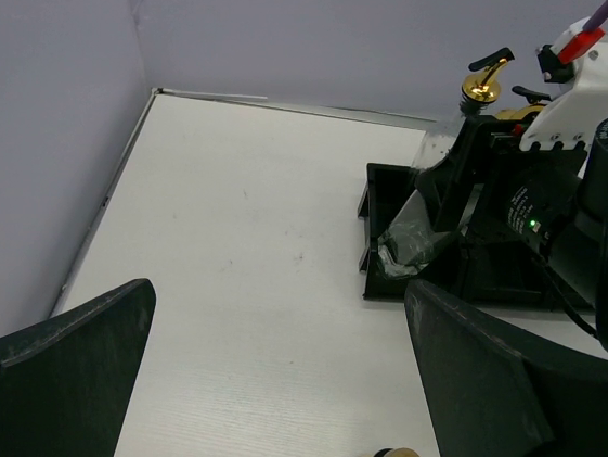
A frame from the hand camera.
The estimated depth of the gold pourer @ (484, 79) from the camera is 39.1 cm.
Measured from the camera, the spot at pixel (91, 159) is 61.7 cm away.
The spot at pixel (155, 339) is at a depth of 50.8 cm.
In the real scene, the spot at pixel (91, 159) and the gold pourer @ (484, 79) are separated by 53.1 cm, point to point.
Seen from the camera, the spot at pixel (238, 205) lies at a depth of 62.8 cm.
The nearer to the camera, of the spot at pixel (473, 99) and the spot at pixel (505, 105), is the spot at pixel (473, 99).
